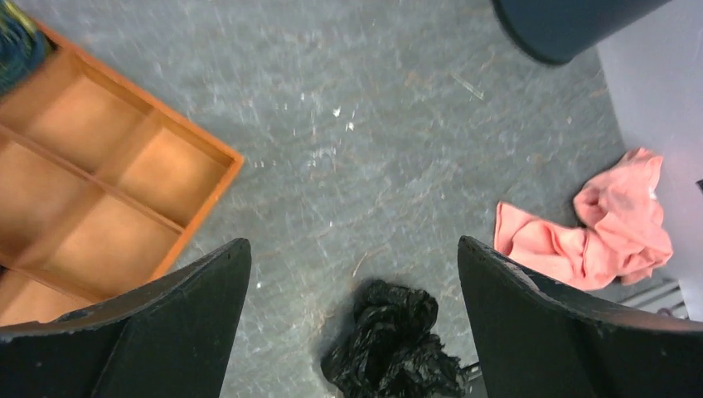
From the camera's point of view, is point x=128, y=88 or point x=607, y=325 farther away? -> Looks like point x=128, y=88.
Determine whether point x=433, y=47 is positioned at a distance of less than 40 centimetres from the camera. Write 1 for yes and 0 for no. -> 0
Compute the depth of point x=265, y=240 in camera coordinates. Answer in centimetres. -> Roughly 38.7 centimetres.
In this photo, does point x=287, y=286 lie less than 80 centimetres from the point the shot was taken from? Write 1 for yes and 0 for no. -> 1
